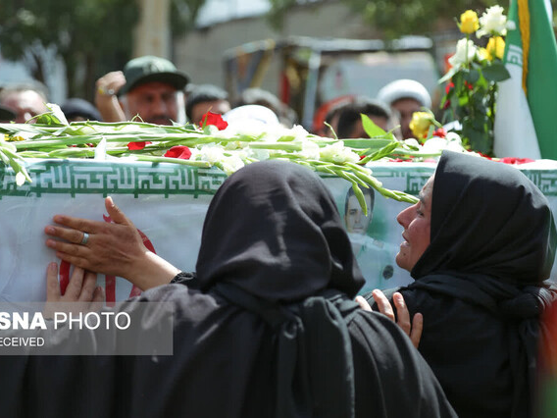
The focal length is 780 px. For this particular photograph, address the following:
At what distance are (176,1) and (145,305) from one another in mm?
14209

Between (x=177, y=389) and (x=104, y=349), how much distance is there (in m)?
0.20

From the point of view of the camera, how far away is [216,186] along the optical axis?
83.4 inches

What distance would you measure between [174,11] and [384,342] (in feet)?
46.6

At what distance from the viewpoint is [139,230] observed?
2.07 meters

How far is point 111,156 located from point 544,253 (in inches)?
46.2

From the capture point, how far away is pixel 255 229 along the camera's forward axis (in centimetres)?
168

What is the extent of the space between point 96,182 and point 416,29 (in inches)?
464

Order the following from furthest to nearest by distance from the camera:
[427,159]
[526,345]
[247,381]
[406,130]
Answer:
[406,130] → [427,159] → [526,345] → [247,381]

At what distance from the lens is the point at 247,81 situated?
42.5 ft

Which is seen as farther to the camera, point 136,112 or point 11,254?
point 136,112

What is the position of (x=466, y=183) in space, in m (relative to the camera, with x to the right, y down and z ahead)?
(0.49, -0.07, 2.06)

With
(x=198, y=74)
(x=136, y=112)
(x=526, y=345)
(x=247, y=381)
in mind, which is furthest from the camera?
(x=198, y=74)

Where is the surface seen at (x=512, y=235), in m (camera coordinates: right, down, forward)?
(0.61, 0.07, 2.04)

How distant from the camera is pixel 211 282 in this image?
1.71 m

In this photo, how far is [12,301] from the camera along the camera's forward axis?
6.50 ft

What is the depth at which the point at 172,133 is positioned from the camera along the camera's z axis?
2172 mm

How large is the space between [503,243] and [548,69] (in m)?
1.26

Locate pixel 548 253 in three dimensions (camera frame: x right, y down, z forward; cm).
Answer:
(72, 12, 209)

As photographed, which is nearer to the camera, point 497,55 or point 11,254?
point 11,254

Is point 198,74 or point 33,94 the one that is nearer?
point 33,94

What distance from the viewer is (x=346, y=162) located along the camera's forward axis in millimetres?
2202

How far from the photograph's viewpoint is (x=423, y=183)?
2372 millimetres
